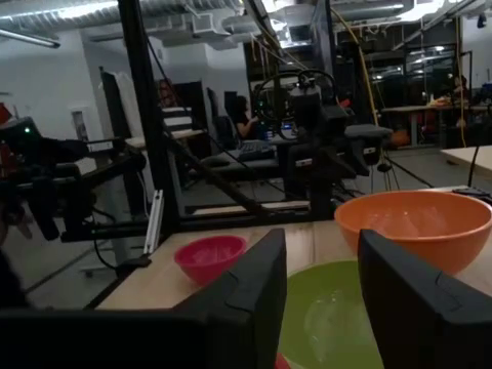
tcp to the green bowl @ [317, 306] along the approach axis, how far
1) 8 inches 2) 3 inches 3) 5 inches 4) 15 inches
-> 1)
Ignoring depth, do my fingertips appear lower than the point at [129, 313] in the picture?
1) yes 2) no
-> 2)
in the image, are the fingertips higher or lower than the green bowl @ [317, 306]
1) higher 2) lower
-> 1)
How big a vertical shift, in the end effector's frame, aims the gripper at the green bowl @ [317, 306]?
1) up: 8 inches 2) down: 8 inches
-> 2)
